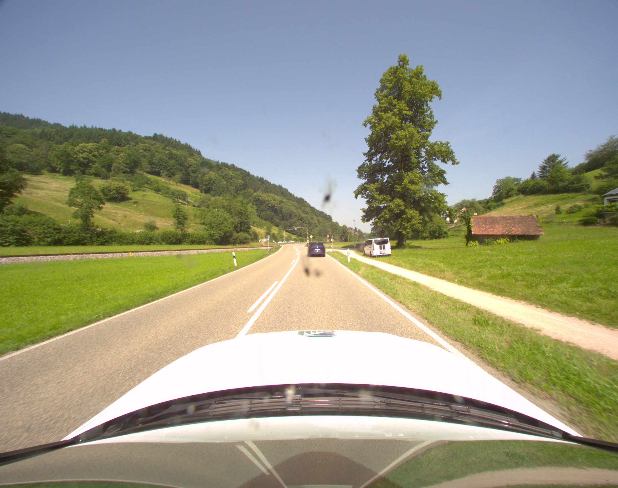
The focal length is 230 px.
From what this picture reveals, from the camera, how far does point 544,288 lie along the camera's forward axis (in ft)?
22.4

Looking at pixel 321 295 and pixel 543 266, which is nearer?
pixel 321 295

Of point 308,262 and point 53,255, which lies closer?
point 308,262

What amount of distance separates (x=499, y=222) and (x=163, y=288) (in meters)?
34.6

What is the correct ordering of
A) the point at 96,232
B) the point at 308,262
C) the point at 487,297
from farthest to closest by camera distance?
1. the point at 96,232
2. the point at 308,262
3. the point at 487,297

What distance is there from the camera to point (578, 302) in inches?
215

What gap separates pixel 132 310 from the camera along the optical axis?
5684 millimetres

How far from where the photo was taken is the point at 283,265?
1672cm

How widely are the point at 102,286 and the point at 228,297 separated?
29.3 ft

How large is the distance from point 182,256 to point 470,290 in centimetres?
3187

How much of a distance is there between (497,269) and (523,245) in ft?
50.2

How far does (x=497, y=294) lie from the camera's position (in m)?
6.81

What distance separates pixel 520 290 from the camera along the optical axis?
6.86 meters

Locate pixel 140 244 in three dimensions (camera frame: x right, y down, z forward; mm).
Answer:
(-45244, 426, 60596)

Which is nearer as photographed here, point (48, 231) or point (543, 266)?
point (543, 266)

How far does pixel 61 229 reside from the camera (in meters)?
49.5

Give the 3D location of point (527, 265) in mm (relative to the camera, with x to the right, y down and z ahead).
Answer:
(9357, 984, 10121)

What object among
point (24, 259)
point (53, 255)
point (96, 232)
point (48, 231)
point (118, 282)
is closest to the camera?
point (118, 282)

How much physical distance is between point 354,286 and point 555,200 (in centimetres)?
10620

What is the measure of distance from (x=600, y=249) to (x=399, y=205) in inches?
757

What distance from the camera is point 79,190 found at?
2012 inches

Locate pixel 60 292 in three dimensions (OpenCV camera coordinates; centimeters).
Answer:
(-1065, 208, 974)

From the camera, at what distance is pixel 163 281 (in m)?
12.5
